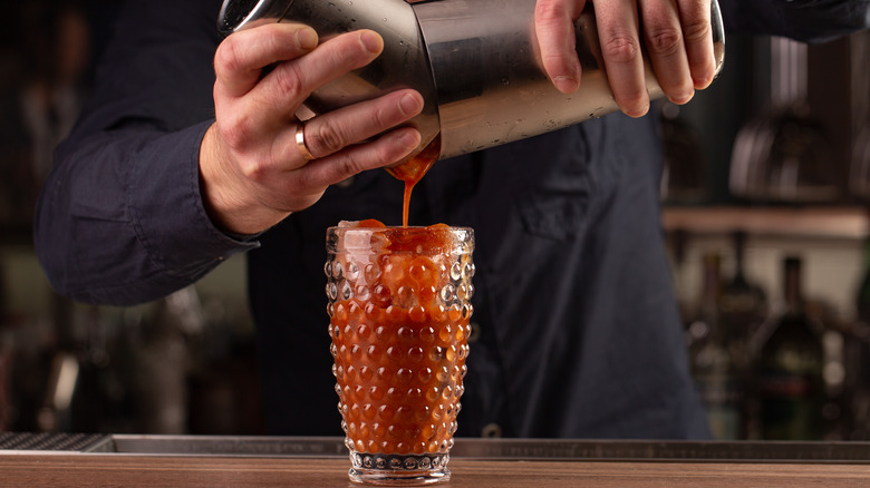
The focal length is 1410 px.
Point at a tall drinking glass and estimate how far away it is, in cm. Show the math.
Position in the image: (398, 345)
Endpoints: (398, 227), (398, 484)
Span in the image = 484 − 227 = 257 px
Physical span ≈ 15.3 cm
Depth = focal length × physical span ÷ span in the image = 1410 × 15.3 ÷ 257 = 83.9 cm
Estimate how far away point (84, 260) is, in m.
1.048
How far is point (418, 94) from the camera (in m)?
0.784
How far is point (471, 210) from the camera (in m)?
1.169
